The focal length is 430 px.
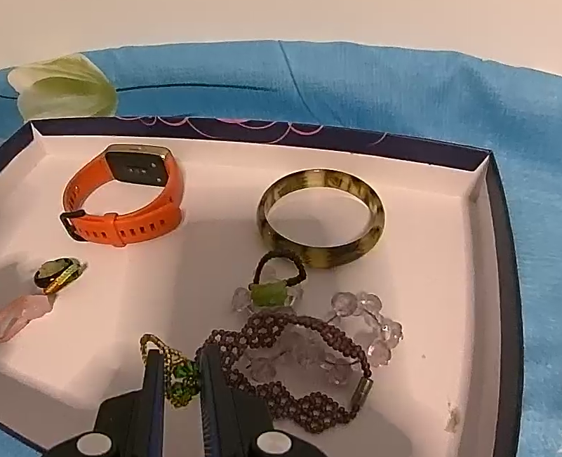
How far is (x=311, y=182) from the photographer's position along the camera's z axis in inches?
8.95

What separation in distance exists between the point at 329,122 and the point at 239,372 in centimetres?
19.0

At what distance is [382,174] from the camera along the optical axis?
222 mm

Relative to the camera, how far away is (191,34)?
0.295 m

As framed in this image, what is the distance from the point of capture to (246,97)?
29.1 centimetres

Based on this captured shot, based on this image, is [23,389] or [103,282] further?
[103,282]

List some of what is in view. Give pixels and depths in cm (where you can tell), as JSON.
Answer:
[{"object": "woven purple beaded bracelet", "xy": [289, 375]}, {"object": "mottled brown-and-yellow bangle", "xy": [320, 220]}, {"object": "pale pink charm", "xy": [15, 319], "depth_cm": 16.8}, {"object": "small green-and-gold beaded ornament", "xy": [180, 382], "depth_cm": 11.9}]

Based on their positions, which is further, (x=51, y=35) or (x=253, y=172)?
(x=51, y=35)

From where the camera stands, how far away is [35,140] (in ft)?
0.886

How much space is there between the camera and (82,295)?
0.184 metres

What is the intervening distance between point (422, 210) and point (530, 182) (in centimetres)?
8.3

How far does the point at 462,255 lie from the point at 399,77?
12.8cm

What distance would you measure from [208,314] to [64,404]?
7.1 centimetres

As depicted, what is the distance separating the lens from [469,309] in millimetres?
171

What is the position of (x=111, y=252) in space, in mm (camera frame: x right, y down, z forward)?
(-85, 12, 204)

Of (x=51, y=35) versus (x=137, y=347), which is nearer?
(x=137, y=347)

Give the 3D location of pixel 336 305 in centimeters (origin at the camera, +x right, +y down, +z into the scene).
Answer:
(2.1, 2.8, 15.8)

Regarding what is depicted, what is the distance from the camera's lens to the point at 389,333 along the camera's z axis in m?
0.157
